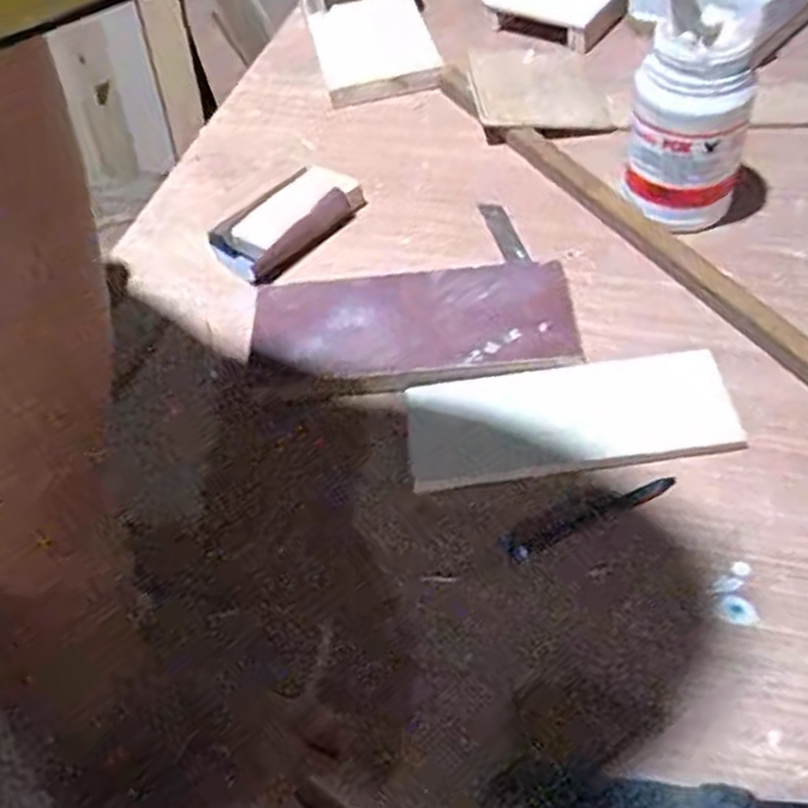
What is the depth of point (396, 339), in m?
0.511
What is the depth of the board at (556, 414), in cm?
46.8
